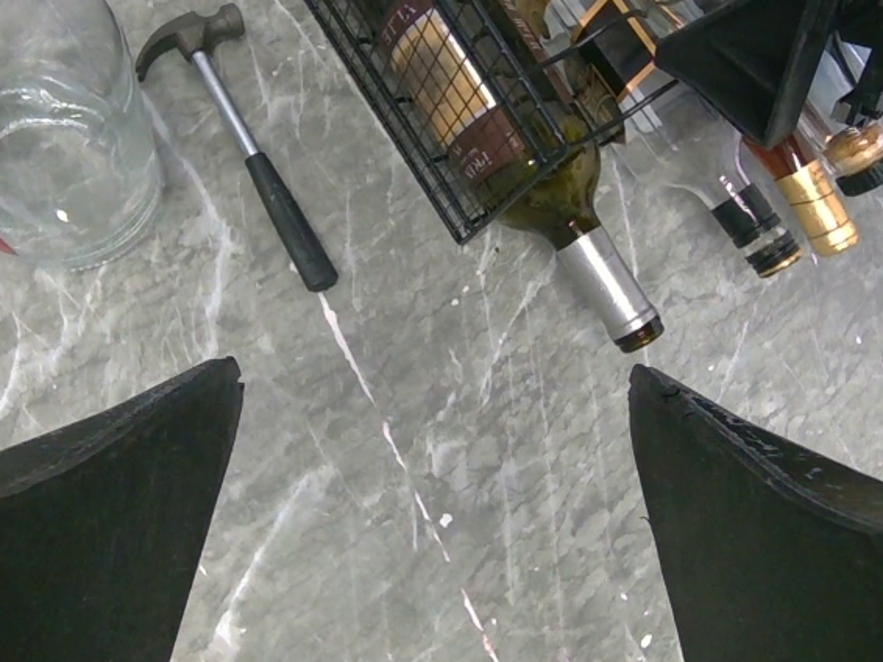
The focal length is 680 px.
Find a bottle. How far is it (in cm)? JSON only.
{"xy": [440, 52], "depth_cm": 34.1}
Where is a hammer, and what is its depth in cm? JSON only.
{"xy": [192, 33], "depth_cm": 36.1}
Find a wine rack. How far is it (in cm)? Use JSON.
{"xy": [473, 5], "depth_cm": 33.4}
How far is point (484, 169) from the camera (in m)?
0.351
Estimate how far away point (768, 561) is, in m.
0.083
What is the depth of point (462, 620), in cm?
36.1
